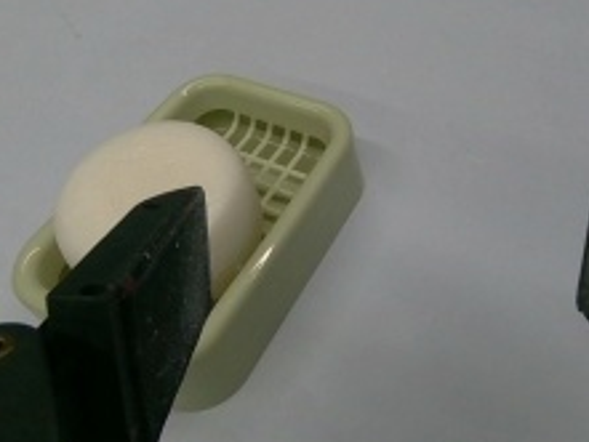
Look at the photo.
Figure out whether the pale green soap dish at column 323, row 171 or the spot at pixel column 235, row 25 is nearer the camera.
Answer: The pale green soap dish at column 323, row 171 is in front.
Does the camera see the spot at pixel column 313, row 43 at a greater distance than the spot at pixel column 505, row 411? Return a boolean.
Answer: true
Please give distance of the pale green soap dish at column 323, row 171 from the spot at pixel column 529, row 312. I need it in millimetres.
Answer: They're about 88 mm apart.
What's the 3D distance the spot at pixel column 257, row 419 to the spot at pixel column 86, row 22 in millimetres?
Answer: Around 270 mm.
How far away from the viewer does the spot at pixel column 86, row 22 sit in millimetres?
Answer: Approximately 356 mm.
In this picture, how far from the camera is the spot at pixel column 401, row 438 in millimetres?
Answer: Looks like 182 mm.
